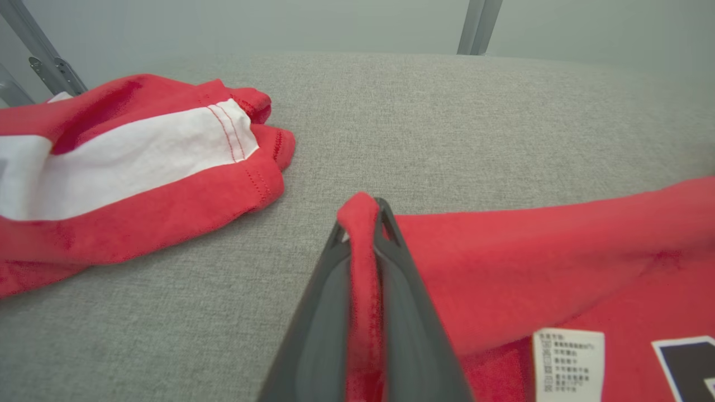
Between the spot at (468, 48) and the spot at (267, 86), the greater distance from the camera belongs to the spot at (468, 48).
The spot at (76, 68) sits 67.3cm from the camera.
Between the spot at (160, 191) and the spot at (459, 143), the lens is nearest to the spot at (160, 191).
